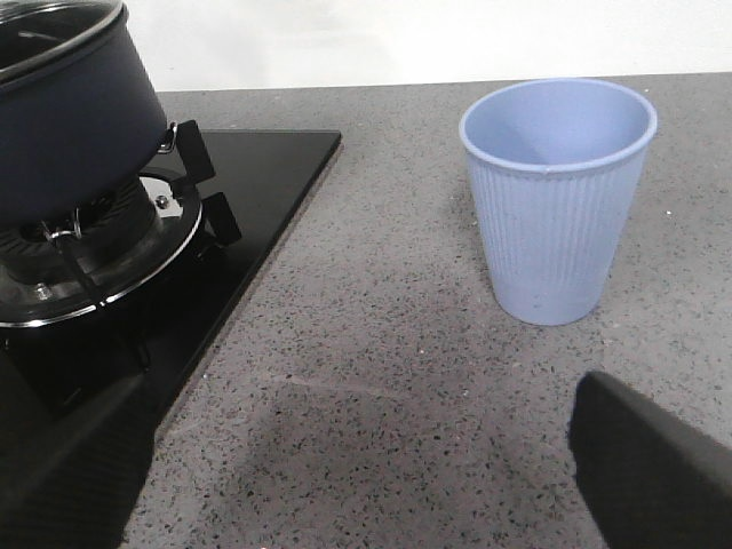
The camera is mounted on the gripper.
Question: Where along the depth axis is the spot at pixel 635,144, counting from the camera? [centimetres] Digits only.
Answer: 22.4

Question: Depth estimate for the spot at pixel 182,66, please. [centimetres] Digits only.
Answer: 62.5

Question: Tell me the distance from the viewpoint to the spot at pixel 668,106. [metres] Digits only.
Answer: 0.445

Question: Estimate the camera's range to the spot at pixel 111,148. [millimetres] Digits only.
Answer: 348

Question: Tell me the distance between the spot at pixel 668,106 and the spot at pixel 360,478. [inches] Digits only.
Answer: 14.8

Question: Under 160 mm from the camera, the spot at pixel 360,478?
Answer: No

